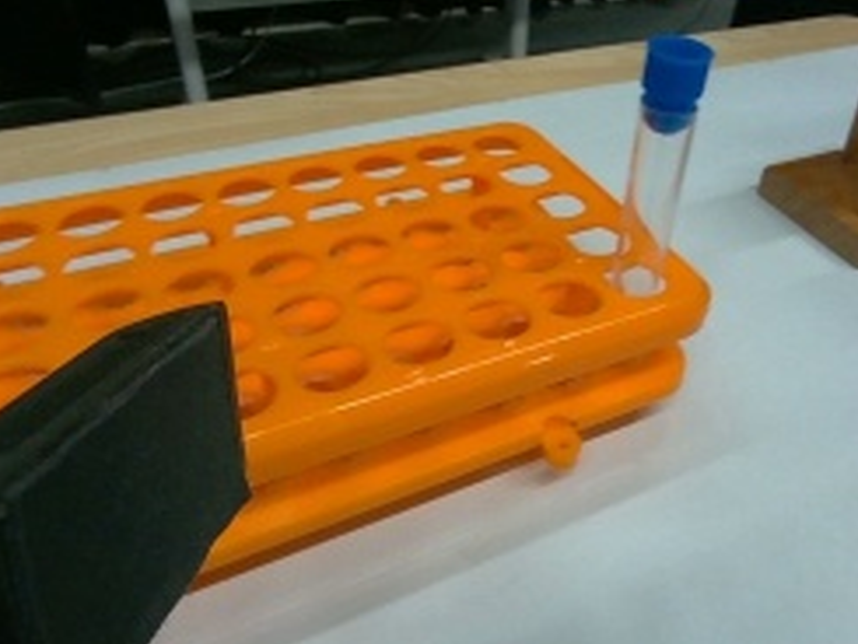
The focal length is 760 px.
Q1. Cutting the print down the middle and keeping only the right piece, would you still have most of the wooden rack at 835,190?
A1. yes

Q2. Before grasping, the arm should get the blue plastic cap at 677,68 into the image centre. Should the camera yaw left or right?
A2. right

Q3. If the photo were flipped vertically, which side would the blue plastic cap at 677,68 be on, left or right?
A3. right

